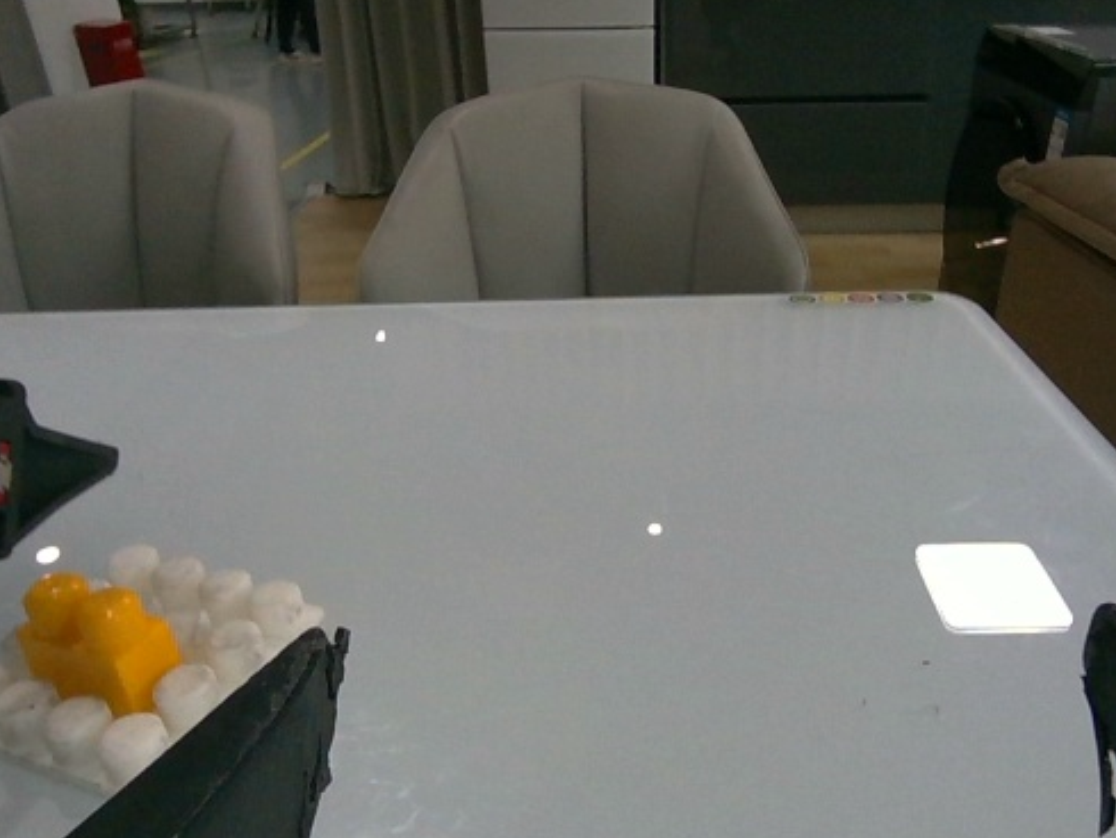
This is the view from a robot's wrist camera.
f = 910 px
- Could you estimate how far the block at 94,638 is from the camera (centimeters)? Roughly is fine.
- Somewhere near 39 cm.
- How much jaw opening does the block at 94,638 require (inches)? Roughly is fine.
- 3 in, roughly.
